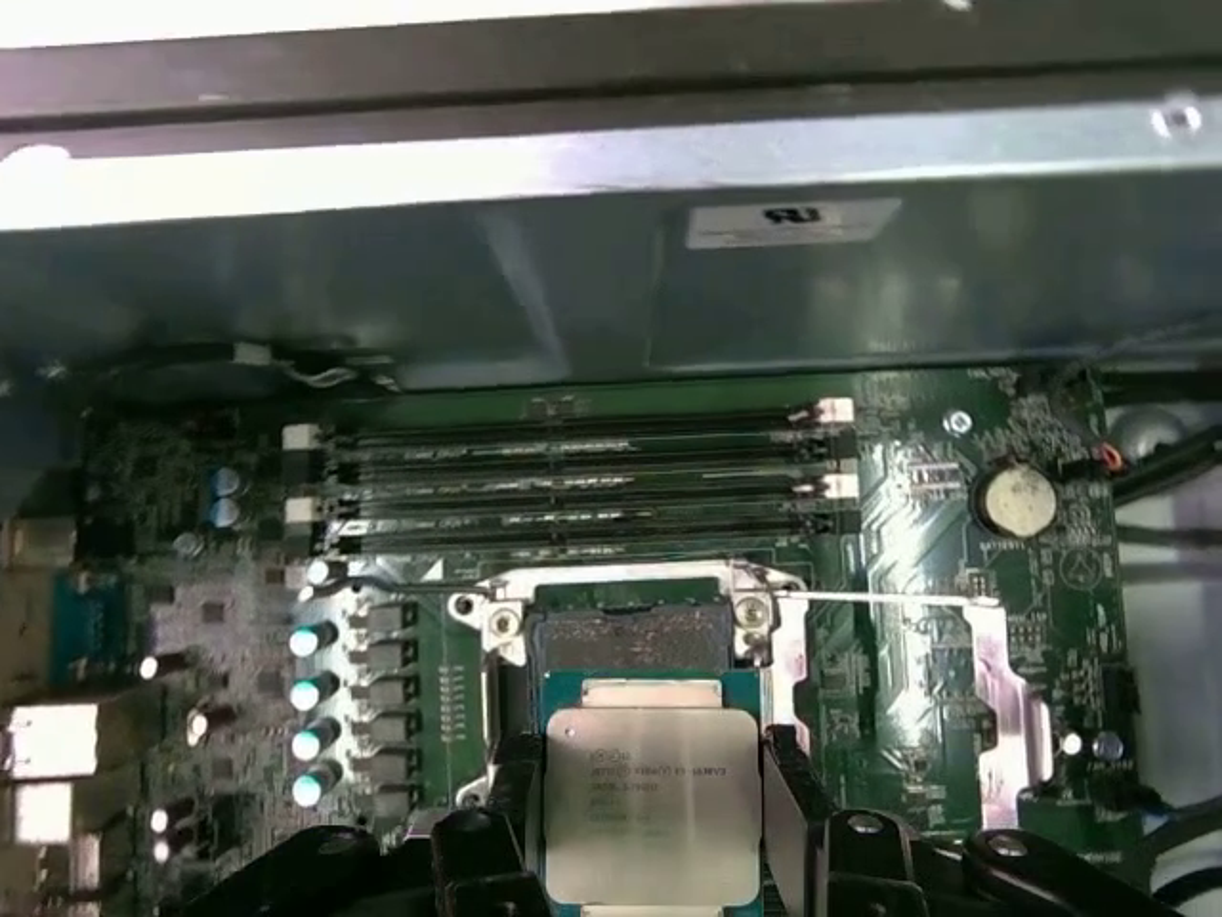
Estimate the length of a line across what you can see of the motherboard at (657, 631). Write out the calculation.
Physical size ≈ 30.2 cm
Opposite edges: (74, 662), (1121, 608)
Size in the image = √((1121 − 74)² + (662 − 608)²) = 1048 px
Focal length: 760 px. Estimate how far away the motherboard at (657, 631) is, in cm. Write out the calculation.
Depth = focal length × physical size ÷ size in the image = 760 × 30.2 ÷ 1048 = 21.9 cm
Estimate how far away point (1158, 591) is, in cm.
23.2
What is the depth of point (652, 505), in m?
0.221
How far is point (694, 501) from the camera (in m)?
0.220
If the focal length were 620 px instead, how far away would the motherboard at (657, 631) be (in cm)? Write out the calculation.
Depth = focal length × physical size ÷ size in the image = 620 × 30.2 ÷ 1048 = 17.9 cm
